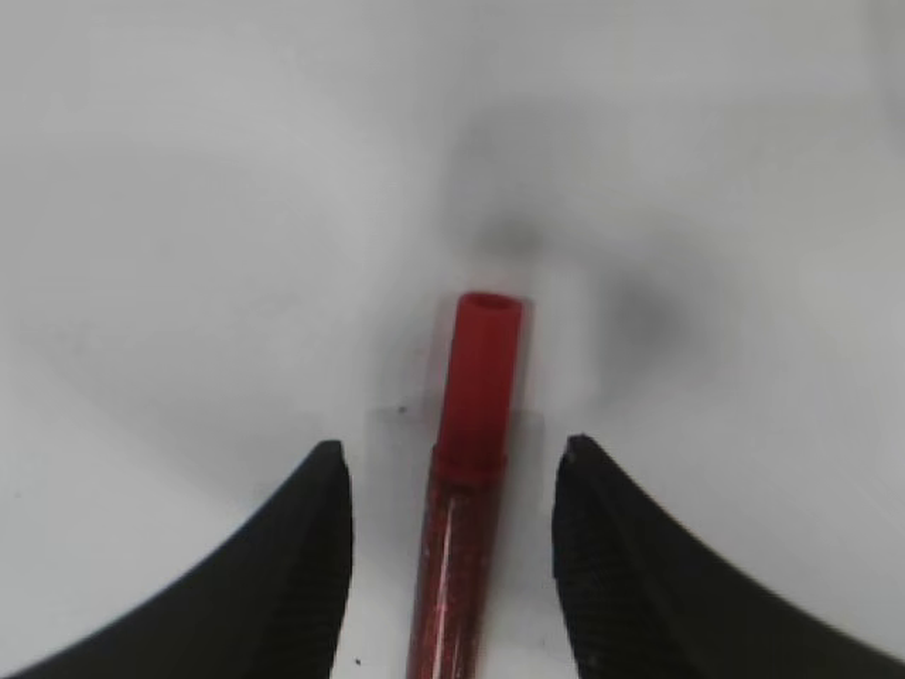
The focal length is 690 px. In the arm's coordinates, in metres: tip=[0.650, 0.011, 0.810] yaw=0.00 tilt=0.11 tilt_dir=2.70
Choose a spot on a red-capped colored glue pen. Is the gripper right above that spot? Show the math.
Red-capped colored glue pen: pixel (470, 453)
Spot straight below the gripper: (450, 449)
Gap right in the picture ≈ 0.003 m
Gap up in the picture ≈ -0.001 m
Picture right, in the arm's axes = (cos(yaw), sin(yaw)) = (cos(0.00), sin(0.00)) = (1.000, 0.000)
Picture up, in the arm's axes = (-sin(yaw), cos(yaw)) = (0.000, 1.000)
Move = gap right * picture right + gap up * picture up = 0.003 * (1.000, 0.000) + (-0.001) * (0.000, 1.000) = (0.003, -0.001) m
Goal = tip + move = (0.650, 0.011) + (0.003, -0.001) = (0.653, 0.010) m
Length of the move = sqrt(0.003^2 + (-0.001)^2) = 0.003 m
Lined up (within 0.02 m)? 0.003 < 0.02, so yes
